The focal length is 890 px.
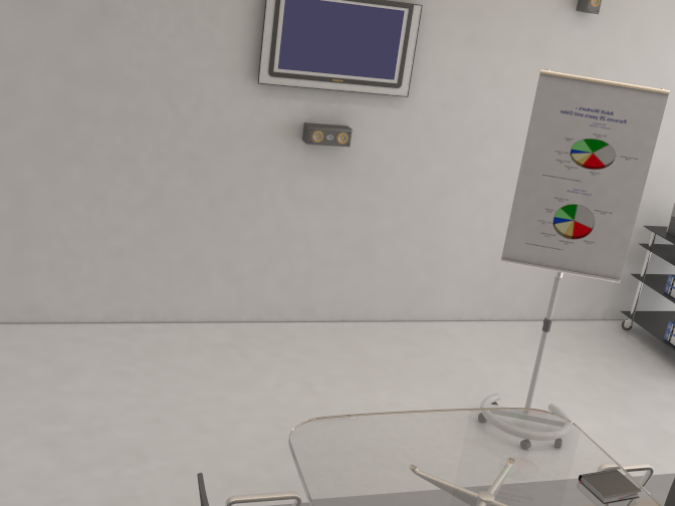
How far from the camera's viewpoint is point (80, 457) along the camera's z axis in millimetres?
4456

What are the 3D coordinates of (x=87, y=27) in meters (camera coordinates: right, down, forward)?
(-1.44, -1.30, 5.26)

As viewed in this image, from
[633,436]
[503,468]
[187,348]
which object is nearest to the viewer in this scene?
[503,468]

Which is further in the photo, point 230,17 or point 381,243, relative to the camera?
point 381,243

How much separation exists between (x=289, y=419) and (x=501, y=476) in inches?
73.6

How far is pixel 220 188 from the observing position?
19.1 feet

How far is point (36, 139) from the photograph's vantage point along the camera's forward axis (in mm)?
5399

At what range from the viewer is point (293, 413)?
5.12 meters

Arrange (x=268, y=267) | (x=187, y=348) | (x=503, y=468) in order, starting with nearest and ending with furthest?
(x=503, y=468)
(x=187, y=348)
(x=268, y=267)

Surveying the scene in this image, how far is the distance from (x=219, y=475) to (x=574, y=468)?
1.81 metres

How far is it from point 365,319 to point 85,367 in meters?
2.07

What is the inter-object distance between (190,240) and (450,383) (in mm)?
1941

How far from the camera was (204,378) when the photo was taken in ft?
17.6

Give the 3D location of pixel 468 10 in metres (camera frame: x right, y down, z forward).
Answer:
(0.86, -1.59, 5.88)

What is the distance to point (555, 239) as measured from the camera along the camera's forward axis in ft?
15.9

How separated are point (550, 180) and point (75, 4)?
2864mm

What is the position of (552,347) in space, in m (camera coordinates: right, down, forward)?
(1.59, 0.70, 6.48)

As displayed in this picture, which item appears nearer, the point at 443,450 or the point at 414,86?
the point at 443,450

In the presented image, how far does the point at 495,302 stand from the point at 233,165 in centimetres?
232

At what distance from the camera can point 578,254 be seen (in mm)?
4862

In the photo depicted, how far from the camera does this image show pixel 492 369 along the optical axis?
236 inches

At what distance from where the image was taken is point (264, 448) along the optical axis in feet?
15.5

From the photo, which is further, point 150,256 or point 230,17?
point 150,256
